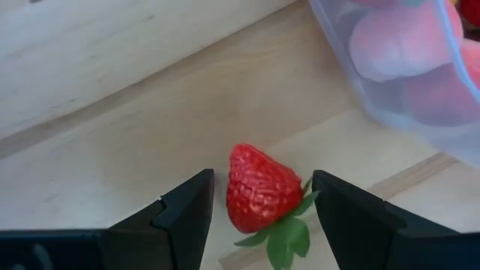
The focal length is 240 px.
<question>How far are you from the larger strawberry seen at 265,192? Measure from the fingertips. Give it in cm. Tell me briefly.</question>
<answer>The larger strawberry seen at 265,192 sits 1.4 cm from the gripper's fingertips.</answer>
